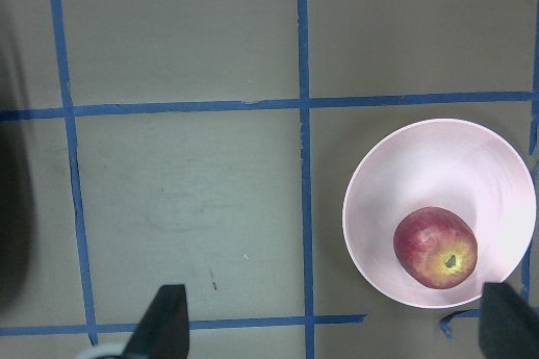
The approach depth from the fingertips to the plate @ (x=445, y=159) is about 35cm.
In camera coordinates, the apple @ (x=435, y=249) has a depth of 45cm.
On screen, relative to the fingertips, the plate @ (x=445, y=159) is higher.
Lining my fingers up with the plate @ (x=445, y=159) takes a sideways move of 13cm to the right.
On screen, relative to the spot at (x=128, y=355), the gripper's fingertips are higher.
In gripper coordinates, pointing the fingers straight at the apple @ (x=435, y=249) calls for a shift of 11cm to the right and 9cm down.
